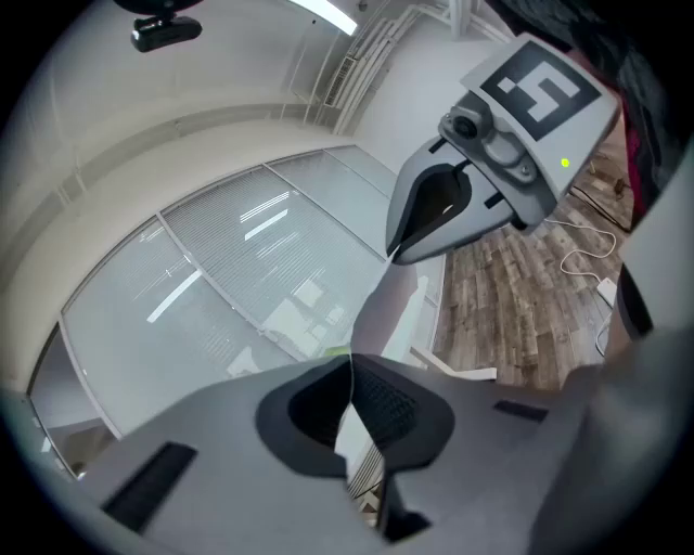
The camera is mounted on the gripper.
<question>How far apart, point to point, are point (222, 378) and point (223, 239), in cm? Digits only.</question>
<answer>78.0</answer>
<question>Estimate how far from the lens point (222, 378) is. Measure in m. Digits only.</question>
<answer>0.579</answer>
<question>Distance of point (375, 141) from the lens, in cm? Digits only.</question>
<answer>230.7</answer>
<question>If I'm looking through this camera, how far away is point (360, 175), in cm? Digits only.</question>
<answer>190.8</answer>
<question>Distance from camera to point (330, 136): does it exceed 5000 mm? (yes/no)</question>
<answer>no</answer>
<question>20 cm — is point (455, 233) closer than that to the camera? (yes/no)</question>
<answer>yes</answer>
